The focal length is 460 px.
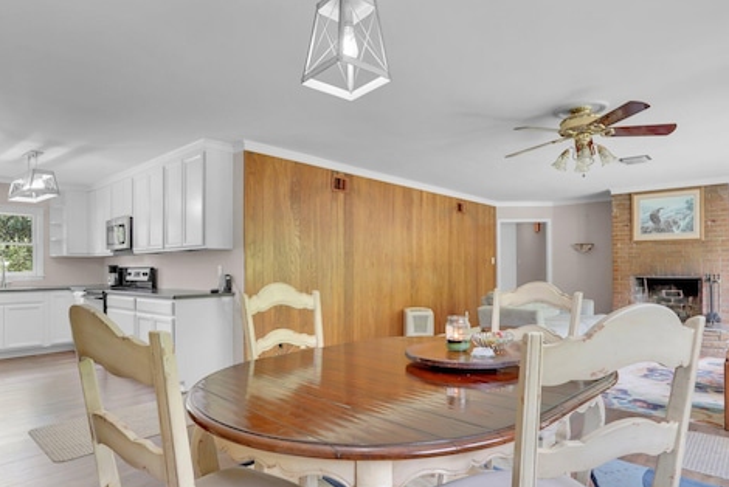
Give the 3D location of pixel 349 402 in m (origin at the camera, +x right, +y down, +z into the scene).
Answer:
(-0.04, 0.43, 1.21)

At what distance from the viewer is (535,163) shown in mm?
5239

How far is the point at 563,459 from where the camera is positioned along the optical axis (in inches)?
33.6

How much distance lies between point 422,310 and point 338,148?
251 centimetres

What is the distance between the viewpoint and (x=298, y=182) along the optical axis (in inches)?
183

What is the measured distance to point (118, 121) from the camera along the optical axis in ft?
12.0

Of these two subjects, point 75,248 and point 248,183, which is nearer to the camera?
point 248,183

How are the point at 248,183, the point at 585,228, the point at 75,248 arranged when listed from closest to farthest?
the point at 248,183, the point at 75,248, the point at 585,228

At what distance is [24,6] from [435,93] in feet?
7.52

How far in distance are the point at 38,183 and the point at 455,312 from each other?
549cm

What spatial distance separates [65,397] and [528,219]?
23.5ft

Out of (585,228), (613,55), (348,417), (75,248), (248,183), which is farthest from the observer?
(585,228)

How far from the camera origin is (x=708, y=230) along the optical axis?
6250 mm

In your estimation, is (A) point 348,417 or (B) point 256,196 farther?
(B) point 256,196

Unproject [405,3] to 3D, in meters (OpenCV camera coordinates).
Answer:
(0.18, -1.07, 2.11)

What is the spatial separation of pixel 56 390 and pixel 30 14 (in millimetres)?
3386

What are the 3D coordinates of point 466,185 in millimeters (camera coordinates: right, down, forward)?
(1427, -808, 6533)

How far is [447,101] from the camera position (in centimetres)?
332

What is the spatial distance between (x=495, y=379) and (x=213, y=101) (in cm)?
273

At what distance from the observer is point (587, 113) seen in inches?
134

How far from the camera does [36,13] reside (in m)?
2.15

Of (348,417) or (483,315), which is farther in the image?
(483,315)

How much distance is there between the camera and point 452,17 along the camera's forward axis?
224 centimetres
